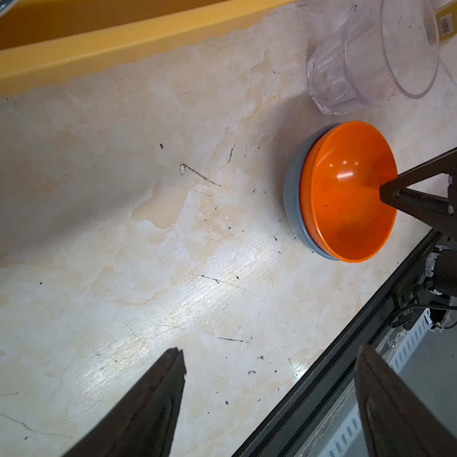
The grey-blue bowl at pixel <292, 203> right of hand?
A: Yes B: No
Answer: A
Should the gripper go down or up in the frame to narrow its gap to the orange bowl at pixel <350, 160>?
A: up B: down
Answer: A
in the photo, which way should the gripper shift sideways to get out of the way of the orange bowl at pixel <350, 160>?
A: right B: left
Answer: B
